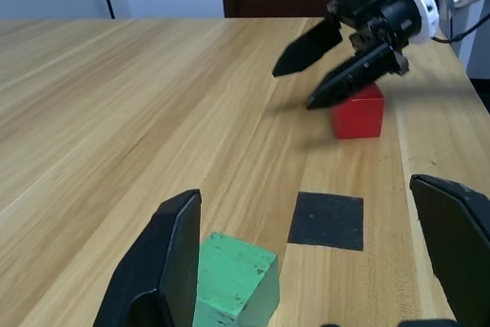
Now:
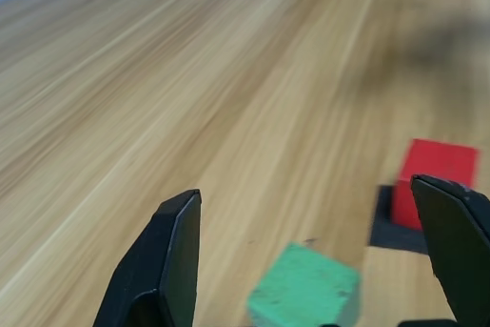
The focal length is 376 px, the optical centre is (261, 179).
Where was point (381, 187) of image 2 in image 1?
[300, 194]
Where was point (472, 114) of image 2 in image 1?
[379, 135]
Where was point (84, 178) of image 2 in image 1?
[4, 191]
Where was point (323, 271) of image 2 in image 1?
[242, 254]
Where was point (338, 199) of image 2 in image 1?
[261, 204]
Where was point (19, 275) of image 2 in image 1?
out of view
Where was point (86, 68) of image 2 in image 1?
[13, 89]
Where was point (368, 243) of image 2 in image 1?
[289, 240]
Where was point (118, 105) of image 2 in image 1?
[47, 124]
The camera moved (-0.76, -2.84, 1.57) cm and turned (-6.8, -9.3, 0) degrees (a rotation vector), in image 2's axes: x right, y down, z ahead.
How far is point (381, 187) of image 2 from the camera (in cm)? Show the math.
Same point in image 1: (300, 194)
Lens distortion: small
With the camera's turn undone = (300, 194) rotated by (6.8, 9.3, 0) degrees = (364, 149)
Parallax in y = 149 - 187 = -38 px
Pixels from centre = 149 - 179 = -30 px
Depth = (focal length * move down - pixels from centre * move ahead) / parallax = (376 * (-2.84) - (-30) * 1.57) / (-38) = (-1067.84 - (-47.1)) / (-38) = -1020.74 / (-38) = 26.9 cm
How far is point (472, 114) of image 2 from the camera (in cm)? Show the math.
Same point in image 1: (379, 135)
Lens distortion: small
With the camera's turn undone = (379, 135) rotated by (6.8, 9.3, 0) degrees = (454, 84)
Parallax in y = 84 - 114 = -30 px
Pixels from centre = 84 - 179 = -95 px
Depth = (focal length * move down - pixels from centre * move ahead) / parallax = (376 * (-2.84) - (-95) * 1.57) / (-30) = (-1067.84 - (-149.15)) / (-30) = -918.69 / (-30) = 30.6 cm
